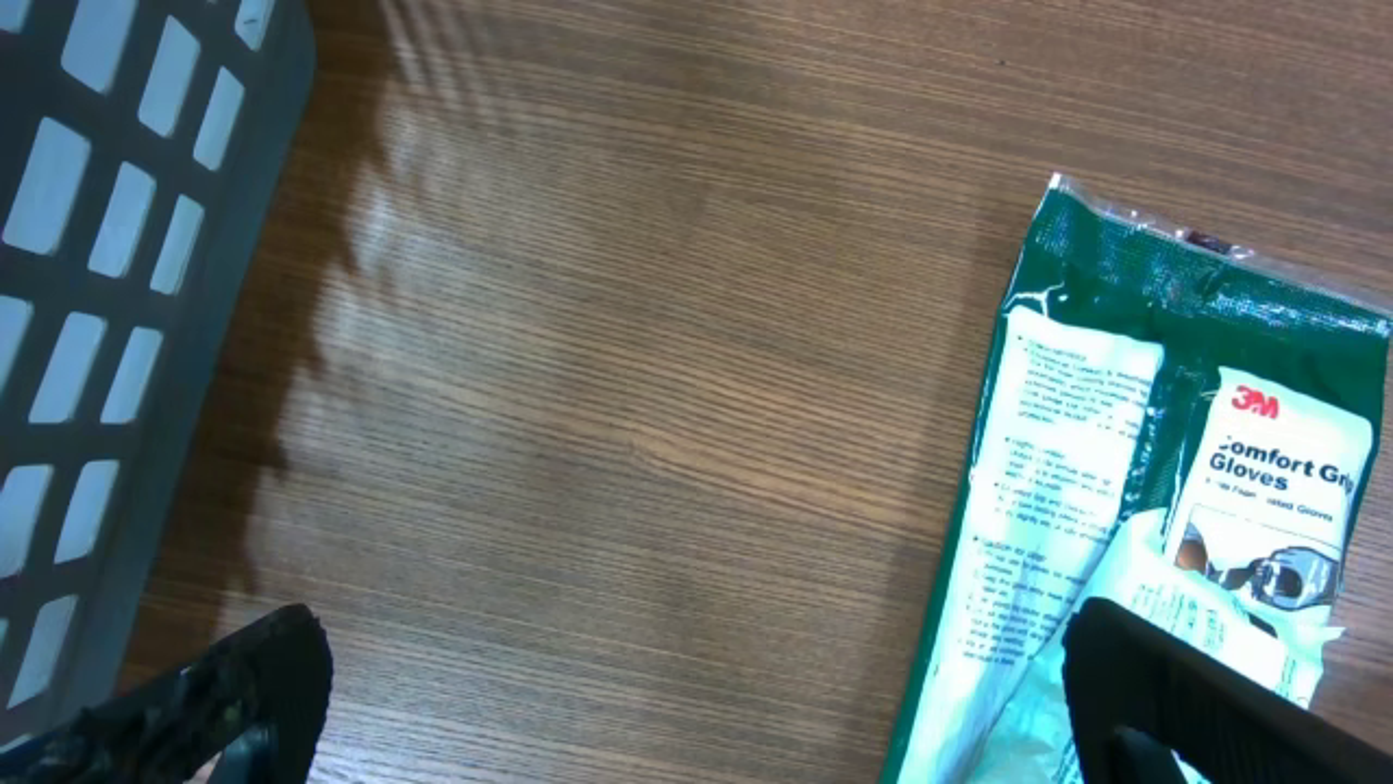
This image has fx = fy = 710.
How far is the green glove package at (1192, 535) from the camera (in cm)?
23.5
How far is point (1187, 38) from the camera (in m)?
0.257
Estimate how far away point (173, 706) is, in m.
0.067
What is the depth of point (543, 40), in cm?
25.0
